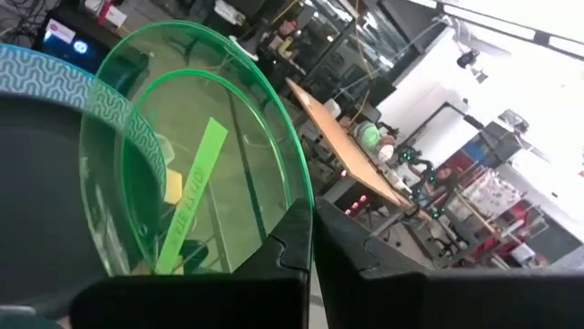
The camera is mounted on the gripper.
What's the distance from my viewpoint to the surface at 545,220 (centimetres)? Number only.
399.8
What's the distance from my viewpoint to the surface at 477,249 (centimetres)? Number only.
447.0
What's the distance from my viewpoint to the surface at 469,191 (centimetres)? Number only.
443.8
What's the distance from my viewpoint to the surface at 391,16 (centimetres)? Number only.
423.4
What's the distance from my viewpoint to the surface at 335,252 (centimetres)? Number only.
7.2
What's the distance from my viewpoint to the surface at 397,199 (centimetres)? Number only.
264.1
